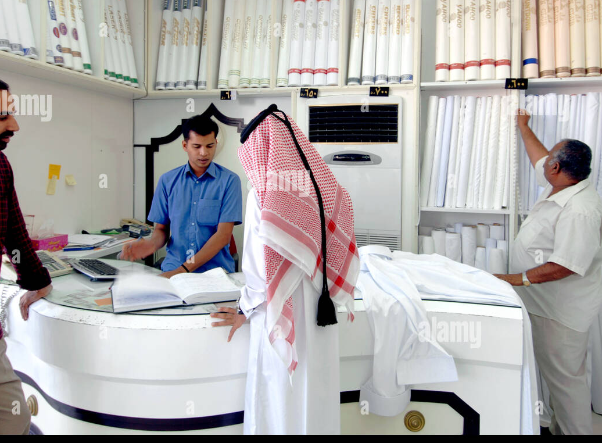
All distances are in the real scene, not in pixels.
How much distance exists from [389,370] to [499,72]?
2.15 metres

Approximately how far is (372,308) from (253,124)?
80 cm

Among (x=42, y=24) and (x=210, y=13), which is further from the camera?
(x=210, y=13)

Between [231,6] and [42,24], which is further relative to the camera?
[231,6]

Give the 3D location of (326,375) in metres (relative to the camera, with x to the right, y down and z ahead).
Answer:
(0.09, 0.52, 1.67)

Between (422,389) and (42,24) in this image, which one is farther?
(42,24)

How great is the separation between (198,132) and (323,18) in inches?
58.2

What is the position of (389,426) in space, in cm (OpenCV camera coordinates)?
(33, 78, 189)

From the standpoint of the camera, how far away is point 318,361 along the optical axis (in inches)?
64.9

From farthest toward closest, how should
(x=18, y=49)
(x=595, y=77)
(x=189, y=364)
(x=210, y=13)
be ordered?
1. (x=210, y=13)
2. (x=595, y=77)
3. (x=18, y=49)
4. (x=189, y=364)

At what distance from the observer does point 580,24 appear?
3.01 m

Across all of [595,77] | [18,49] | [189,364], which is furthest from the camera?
[595,77]

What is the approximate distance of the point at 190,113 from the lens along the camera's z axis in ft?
12.2

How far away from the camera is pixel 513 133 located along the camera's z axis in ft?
10.1

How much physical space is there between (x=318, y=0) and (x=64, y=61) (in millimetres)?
1738

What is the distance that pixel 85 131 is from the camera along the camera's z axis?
334 cm

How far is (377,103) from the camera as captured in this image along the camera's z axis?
10.5ft

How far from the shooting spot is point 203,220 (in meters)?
2.55

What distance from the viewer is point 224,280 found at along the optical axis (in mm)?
1919

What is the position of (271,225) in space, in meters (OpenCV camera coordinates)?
(-0.09, 0.01, 1.45)

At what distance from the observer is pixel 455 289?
78.3 inches

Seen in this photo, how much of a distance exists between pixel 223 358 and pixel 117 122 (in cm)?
261
